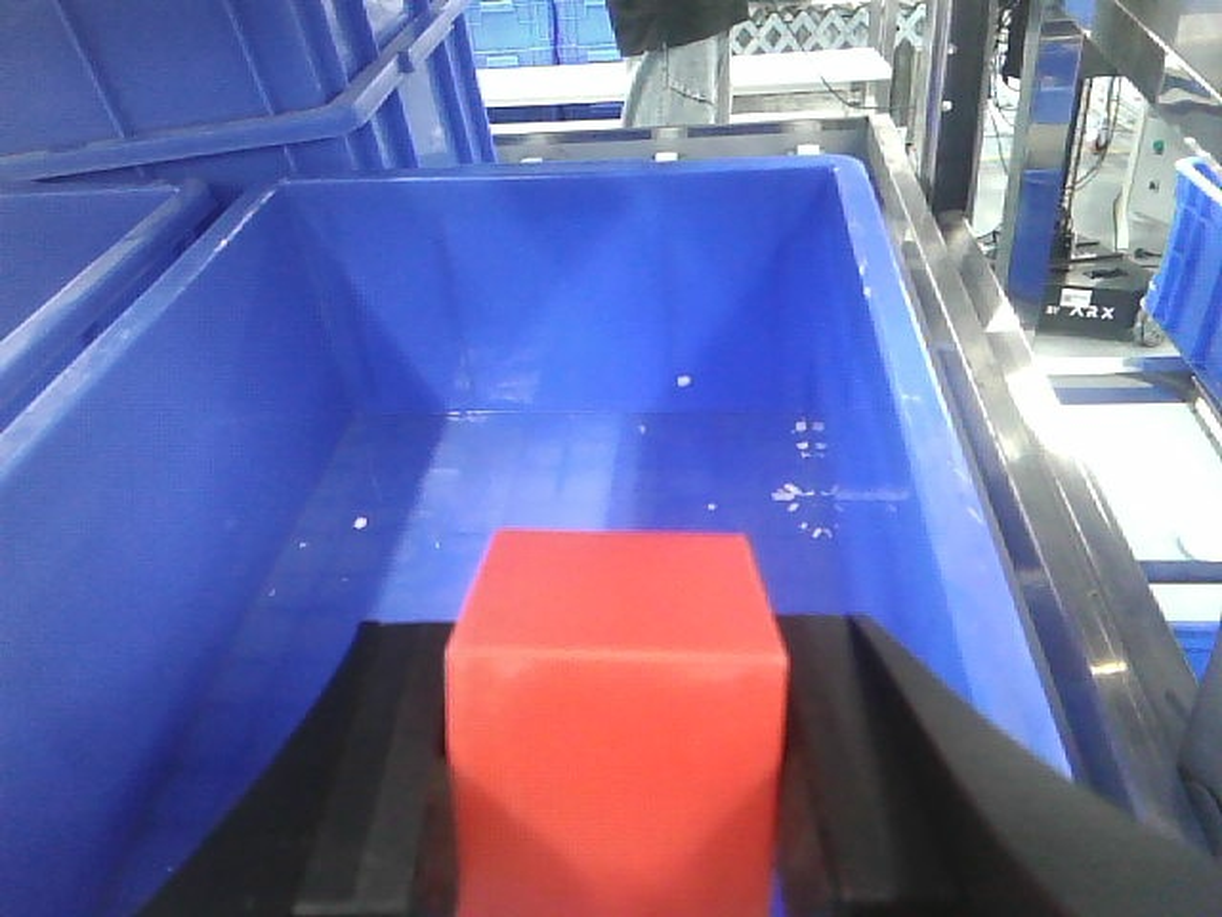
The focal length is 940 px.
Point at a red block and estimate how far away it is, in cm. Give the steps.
Position in the image: (611, 709)
Edge pixels: (445, 723), (785, 723)
Size in pixels = 785 - 445 = 340 px
Real size ≈ 3.4 cm
Distance from the camera = focal length × real size / size in pixels = 940 × 3.4 / 340 = 9.4 cm
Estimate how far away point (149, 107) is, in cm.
56.2
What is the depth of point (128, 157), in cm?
57.2
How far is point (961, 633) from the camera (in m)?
0.254
